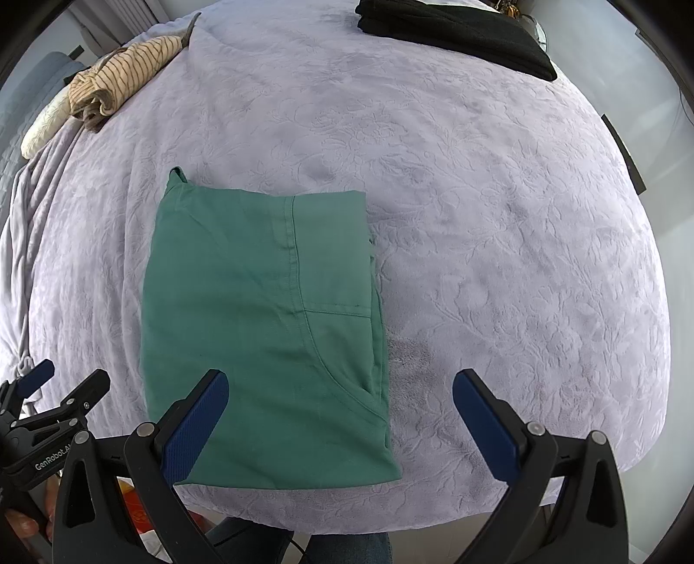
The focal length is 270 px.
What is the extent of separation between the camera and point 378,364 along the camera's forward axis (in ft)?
0.764

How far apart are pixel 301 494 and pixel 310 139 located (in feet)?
1.324

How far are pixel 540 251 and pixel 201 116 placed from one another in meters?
0.537

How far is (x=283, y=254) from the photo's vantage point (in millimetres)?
247

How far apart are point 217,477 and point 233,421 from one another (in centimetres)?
7.4

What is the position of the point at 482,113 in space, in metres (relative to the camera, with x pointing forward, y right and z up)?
(0.281, 0.205, 0.264)

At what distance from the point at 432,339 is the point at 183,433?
0.222 meters

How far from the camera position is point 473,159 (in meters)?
0.273

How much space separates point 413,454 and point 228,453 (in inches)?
7.28

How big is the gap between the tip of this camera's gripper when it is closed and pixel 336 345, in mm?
105

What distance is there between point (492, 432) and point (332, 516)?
0.249 m

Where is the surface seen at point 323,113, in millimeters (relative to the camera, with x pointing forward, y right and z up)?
(287, -23, 233)

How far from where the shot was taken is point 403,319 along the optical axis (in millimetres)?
250

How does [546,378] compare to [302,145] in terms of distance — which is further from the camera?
[302,145]

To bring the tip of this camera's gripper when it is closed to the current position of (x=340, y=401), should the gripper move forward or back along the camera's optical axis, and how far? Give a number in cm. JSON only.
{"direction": "forward", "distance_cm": 9.4}

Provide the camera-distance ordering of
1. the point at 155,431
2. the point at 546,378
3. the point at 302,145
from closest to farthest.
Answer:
1. the point at 155,431
2. the point at 546,378
3. the point at 302,145

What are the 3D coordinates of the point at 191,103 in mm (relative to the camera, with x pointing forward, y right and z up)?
(344, -281, 357)

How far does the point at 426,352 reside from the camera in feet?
0.785

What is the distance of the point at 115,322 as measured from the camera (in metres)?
0.300

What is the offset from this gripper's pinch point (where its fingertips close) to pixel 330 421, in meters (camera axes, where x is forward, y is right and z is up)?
(0.090, -0.011, -0.076)

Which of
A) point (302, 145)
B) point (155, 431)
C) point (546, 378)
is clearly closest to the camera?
point (155, 431)

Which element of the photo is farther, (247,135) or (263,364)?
(247,135)

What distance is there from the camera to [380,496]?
0.714 ft

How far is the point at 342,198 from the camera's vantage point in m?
0.250

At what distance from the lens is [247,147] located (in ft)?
0.971

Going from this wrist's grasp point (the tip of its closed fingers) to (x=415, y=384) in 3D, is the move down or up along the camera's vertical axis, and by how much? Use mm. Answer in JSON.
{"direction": "down", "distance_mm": 49}

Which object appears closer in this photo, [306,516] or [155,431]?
[155,431]
